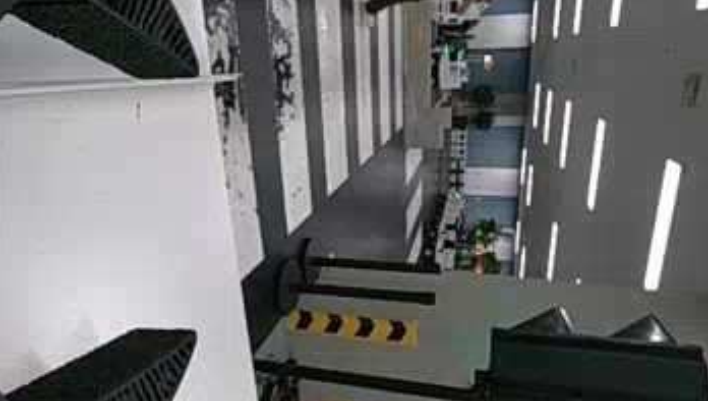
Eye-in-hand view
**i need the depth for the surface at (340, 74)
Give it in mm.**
3502 millimeters

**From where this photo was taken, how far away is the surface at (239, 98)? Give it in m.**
2.056 meters

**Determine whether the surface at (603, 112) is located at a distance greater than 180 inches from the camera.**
Yes

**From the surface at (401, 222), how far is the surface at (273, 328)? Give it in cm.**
434.4 centimeters

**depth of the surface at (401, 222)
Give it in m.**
6.682 meters

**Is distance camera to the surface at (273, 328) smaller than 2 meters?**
No

